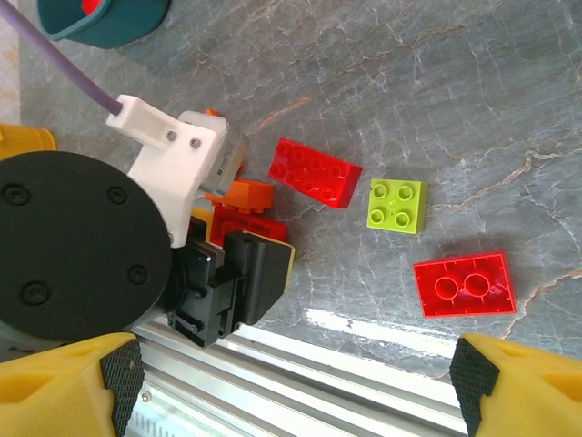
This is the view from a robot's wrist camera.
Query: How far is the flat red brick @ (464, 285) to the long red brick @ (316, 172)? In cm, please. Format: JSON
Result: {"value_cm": 11.7}
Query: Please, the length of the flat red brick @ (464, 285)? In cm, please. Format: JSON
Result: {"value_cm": 4.9}
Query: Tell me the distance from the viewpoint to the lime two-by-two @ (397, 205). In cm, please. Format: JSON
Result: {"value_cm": 21.7}
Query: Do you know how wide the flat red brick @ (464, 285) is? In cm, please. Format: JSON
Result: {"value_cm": 3.3}
